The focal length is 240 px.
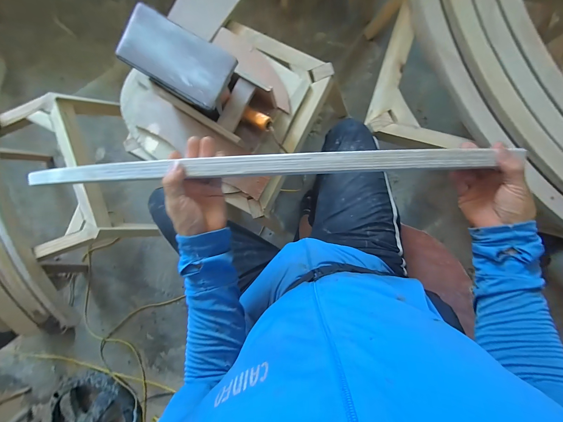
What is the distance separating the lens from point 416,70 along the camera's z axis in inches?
35.82

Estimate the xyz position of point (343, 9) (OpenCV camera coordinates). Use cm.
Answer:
(24.0, -77.7, 94.1)

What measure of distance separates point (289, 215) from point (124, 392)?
3.726 feet

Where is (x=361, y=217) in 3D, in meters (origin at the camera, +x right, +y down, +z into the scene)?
(0.170, 0.014, 0.523)

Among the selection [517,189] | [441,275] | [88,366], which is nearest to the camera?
[517,189]

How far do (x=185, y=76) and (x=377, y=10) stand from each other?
0.86 meters

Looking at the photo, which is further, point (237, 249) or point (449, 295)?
point (449, 295)

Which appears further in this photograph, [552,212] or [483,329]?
[552,212]

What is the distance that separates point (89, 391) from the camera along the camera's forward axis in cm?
113.6

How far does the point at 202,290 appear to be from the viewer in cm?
34.9

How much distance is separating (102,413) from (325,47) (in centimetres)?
189.7

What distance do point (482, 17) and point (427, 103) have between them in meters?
0.43

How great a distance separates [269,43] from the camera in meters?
0.65

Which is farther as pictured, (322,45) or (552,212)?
(322,45)

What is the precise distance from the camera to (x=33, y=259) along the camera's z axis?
2.446 ft

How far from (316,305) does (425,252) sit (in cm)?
45.2

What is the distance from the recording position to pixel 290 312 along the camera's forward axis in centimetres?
30.6

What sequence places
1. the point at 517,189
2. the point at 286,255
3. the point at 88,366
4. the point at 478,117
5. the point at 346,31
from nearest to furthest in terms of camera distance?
the point at 517,189 → the point at 286,255 → the point at 478,117 → the point at 346,31 → the point at 88,366

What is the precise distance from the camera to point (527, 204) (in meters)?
0.34

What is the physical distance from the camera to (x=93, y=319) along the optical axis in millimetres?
1174

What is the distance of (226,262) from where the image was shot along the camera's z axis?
35.4 cm

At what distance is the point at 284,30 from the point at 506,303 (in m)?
1.15

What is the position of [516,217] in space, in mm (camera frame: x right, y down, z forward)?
(329, 9, 342)
